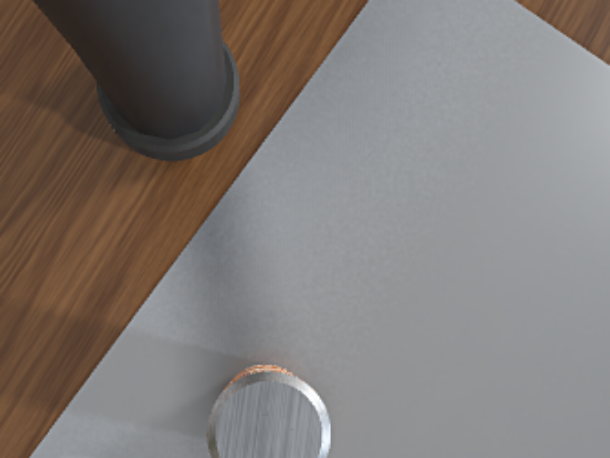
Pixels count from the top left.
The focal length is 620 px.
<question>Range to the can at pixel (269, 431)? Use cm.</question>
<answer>25.2 cm</answer>
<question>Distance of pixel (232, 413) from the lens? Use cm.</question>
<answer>25.2 cm</answer>
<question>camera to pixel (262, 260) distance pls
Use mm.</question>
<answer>401 mm</answer>
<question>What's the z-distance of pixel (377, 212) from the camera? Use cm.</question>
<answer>41.3 cm</answer>
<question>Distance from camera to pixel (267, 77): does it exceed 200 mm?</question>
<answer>Yes</answer>
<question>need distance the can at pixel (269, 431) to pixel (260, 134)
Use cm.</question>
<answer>22.2 cm</answer>
